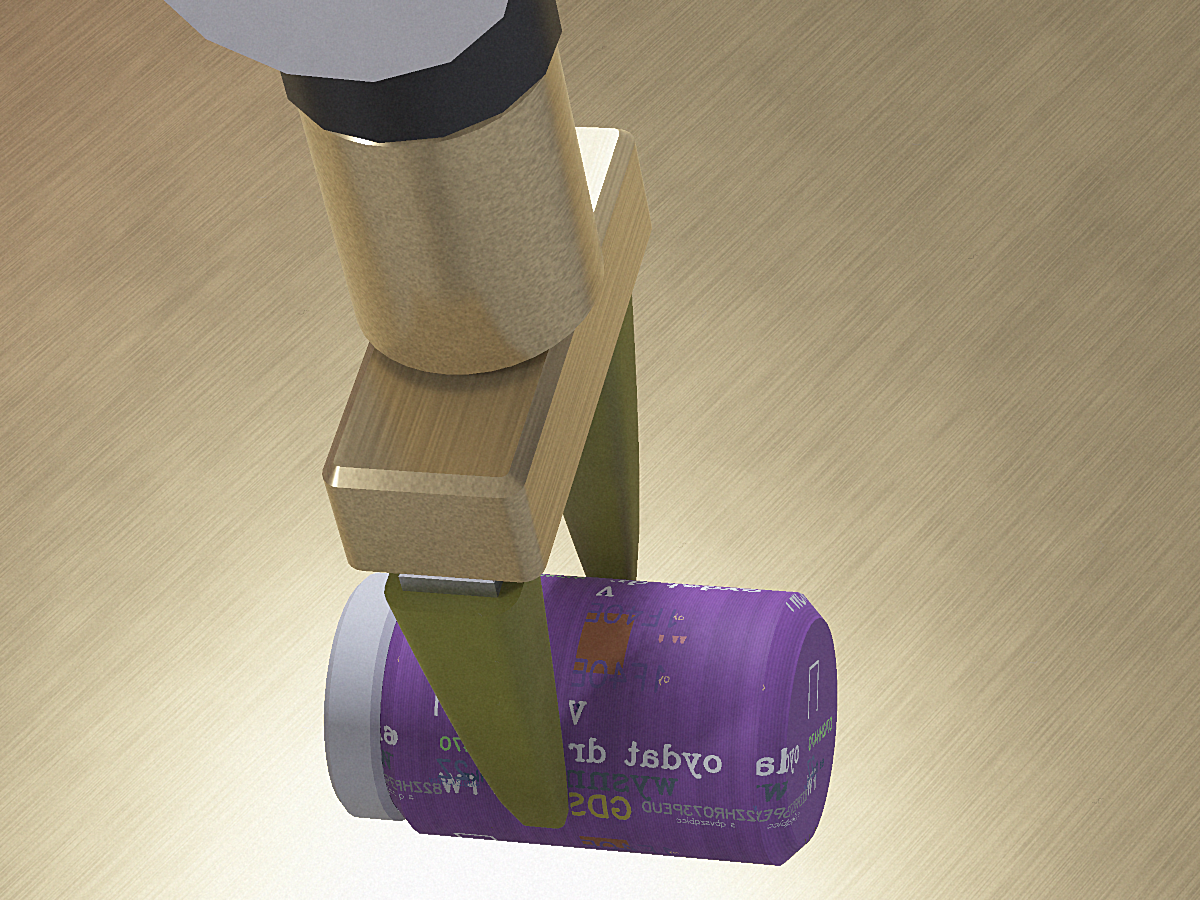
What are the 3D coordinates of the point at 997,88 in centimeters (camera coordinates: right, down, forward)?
(13.3, -12.1, 144.5)

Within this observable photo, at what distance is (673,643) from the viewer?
1.069 meters

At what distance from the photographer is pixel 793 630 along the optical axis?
1071 mm

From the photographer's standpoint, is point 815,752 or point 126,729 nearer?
point 815,752

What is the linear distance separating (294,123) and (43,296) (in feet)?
0.359

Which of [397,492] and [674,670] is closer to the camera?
[397,492]

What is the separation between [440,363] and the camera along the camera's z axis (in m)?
0.971

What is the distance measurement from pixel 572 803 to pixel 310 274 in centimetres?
35.7

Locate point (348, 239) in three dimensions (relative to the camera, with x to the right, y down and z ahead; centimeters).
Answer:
(-5.6, -4.7, 95.7)

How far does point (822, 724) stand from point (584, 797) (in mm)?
68

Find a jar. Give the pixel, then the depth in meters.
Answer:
[641, 722], 1.063 meters

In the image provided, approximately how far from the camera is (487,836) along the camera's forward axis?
109.8 centimetres

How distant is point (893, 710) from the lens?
1.277m

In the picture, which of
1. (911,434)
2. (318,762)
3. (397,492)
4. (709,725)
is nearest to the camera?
(397,492)

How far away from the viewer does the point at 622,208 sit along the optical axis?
3.344ft

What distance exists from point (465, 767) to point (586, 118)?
0.405 m

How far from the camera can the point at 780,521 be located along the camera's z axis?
52.11 inches

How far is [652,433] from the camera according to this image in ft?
4.417
